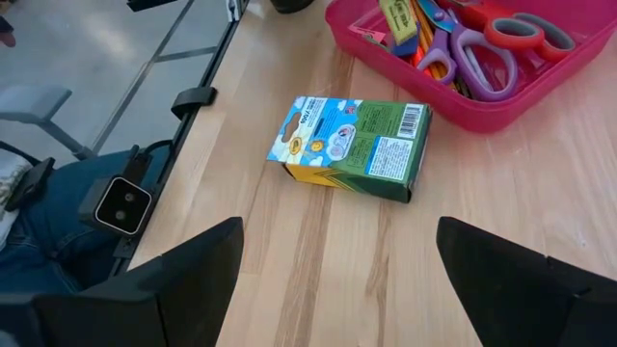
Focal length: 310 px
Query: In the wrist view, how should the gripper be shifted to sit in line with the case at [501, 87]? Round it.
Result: Right 5 in, up 1 in
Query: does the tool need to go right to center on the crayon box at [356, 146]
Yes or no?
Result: Yes
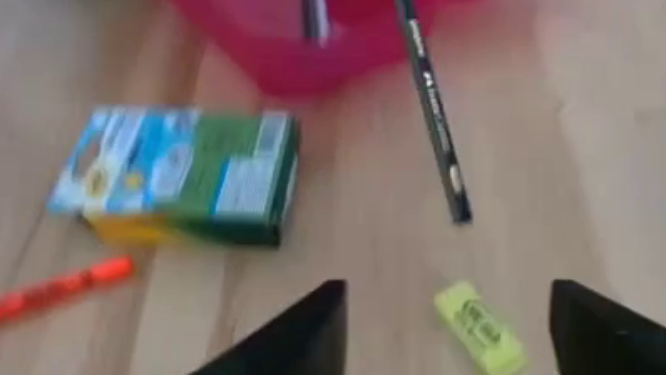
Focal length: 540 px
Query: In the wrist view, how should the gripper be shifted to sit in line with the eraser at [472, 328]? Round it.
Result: Right 1 in, down 3 in
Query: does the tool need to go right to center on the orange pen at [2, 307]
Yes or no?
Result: No
